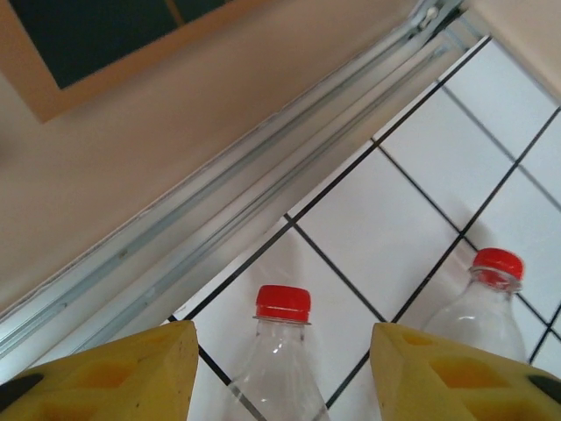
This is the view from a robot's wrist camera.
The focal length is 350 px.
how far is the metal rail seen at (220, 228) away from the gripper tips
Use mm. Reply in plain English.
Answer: From the end effector fingertips to the metal rail seen at (220, 228) it is 147 mm.
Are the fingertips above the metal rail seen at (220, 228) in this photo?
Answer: No.
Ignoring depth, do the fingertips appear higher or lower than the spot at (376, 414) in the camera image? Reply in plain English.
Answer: In the camera image, the fingertips appear higher than the spot at (376, 414).
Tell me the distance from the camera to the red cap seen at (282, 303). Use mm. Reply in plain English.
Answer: The image puts the red cap seen at (282, 303) at a depth of 183 mm.
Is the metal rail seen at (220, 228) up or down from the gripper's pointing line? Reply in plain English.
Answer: For pointing at the metal rail seen at (220, 228), the required vertical shift in the gripper frame is down.
